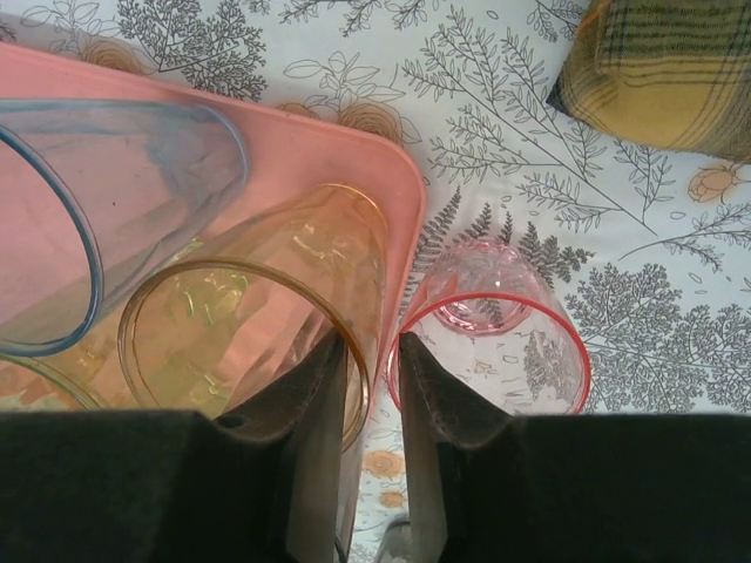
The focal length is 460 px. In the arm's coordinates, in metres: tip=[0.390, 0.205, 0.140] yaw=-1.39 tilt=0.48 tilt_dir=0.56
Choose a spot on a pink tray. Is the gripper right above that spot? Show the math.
Pink tray: pixel (298, 153)
Spot straight below the gripper: (372, 338)
Offset right in the image ≈ -0.066 m
Offset up in the image ≈ 0.038 m
Image right, in the arm's axes = (cos(yaw), sin(yaw)) = (cos(-1.39), sin(-1.39)) = (0.180, -0.984)
Image up, in the arm's axes = (-sin(yaw), cos(yaw)) = (0.984, 0.180)
Move = offset right · image right + offset up · image up = -0.066 · (0.180, -0.984) + 0.038 · (0.984, 0.180) = (0.026, 0.072) m
New position = tip + move = (0.390, 0.205) + (0.026, 0.072) = (0.416, 0.277) m
Length of the move = √(0.026² + 0.072²) = 0.077 m
Lined up (within 0.02 m)? 0.077 ≥ 0.02, so no
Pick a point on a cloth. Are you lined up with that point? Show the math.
Cloth: pixel (655, 75)
Spot straight below the gripper: (372, 338)
Offset right in the image ≈ 0.089 m
Offset up in the image ≈ 0.078 m
Image right, in the arm's axes = (cos(yaw), sin(yaw)) = (cos(-1.39), sin(-1.39)) = (0.180, -0.984)
Image up, in the arm's axes = (-sin(yaw), cos(yaw)) = (0.984, 0.180)
Move = offset right · image right + offset up · image up = 0.089 · (0.180, -0.984) + 0.078 · (0.984, 0.180) = (0.093, -0.074) m
New position = tip + move = (0.390, 0.205) + (0.093, -0.074) = (0.483, 0.131) m
Length of the move = √(0.093² + (-0.074)²) = 0.119 m
Lined up (within 0.02 m)? 0.119 ≥ 0.02, so no
